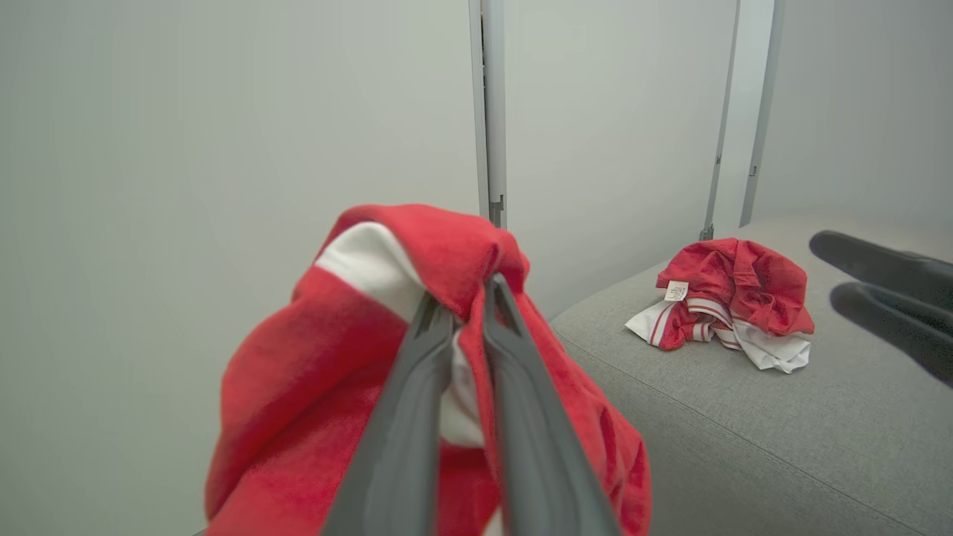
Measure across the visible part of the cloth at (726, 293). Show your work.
Real size ≈ 12.8 cm
Endpoints: (717, 339), (738, 240)
Size in the image = √((738 − 717)² + (339 − 240)²) = 101 px
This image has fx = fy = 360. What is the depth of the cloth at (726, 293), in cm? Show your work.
Distance from the camera = focal length × real size / size in the image = 360 × 12.8 / 101 = 45.6 cm
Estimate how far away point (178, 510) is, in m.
0.53
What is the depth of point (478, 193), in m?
0.74
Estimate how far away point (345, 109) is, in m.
0.54
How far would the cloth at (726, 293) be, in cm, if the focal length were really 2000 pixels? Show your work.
Distance from the camera = focal length × real size / size in the image = 2000 × 12.8 / 101 = 253.5 cm
